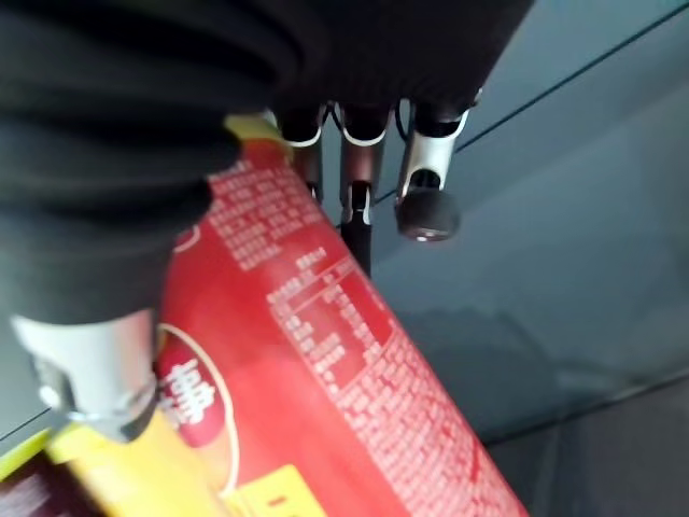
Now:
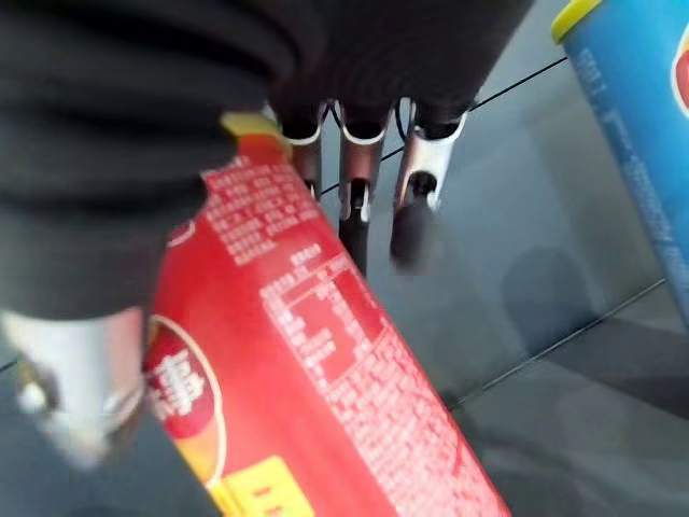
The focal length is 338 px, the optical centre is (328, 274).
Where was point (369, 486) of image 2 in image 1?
moved
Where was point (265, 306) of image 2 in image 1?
moved
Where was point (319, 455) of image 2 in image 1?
moved
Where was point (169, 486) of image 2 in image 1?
hidden
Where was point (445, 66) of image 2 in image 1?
on the gripper
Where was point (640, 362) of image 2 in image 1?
out of view
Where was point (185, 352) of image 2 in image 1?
moved
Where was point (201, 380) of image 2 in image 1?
moved
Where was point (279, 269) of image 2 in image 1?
moved
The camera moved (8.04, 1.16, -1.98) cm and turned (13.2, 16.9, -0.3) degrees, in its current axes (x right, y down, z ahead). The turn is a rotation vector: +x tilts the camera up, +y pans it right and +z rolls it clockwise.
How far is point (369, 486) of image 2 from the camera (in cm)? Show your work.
Same point in image 1: it moved, so can't triangulate
Depth ≈ 8.2 cm
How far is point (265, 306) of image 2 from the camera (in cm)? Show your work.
Same point in image 1: it moved, so can't triangulate
Depth ≈ 8.2 cm
